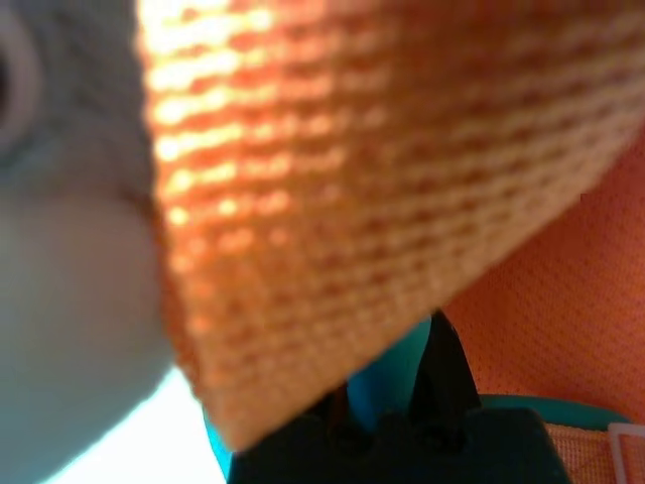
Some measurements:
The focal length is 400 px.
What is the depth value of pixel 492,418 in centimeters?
6.5 cm

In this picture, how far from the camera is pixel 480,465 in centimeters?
5.9 cm

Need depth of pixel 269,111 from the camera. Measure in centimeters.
4.4 cm

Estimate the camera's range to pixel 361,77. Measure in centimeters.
4.3 cm

